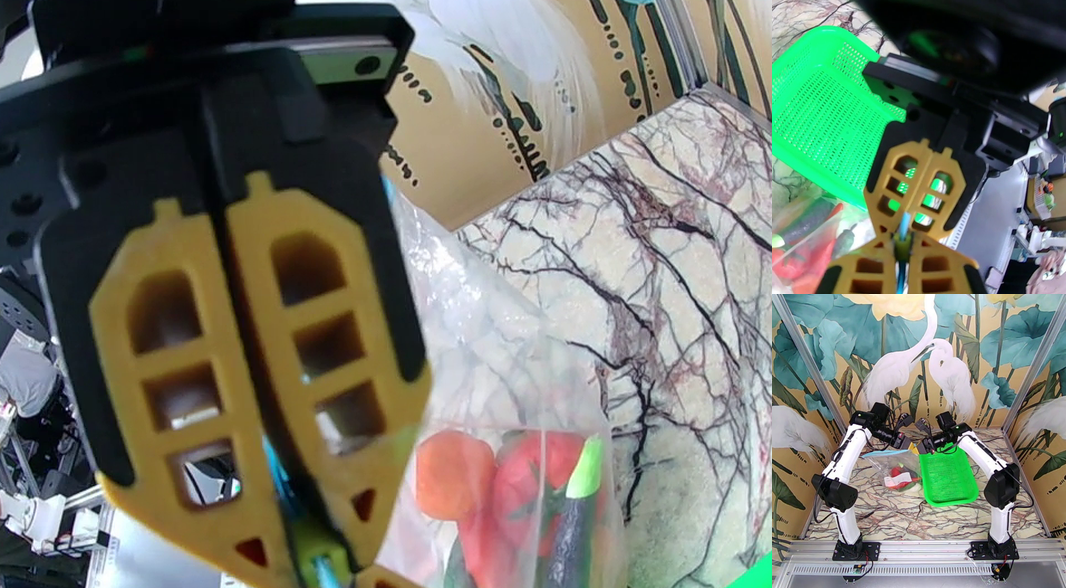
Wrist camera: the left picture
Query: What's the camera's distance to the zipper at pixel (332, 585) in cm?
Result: 7.1 cm
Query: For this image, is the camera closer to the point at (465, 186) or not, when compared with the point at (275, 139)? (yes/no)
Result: no
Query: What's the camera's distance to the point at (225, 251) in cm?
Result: 7.5 cm
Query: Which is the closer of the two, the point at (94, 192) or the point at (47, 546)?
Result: the point at (94, 192)
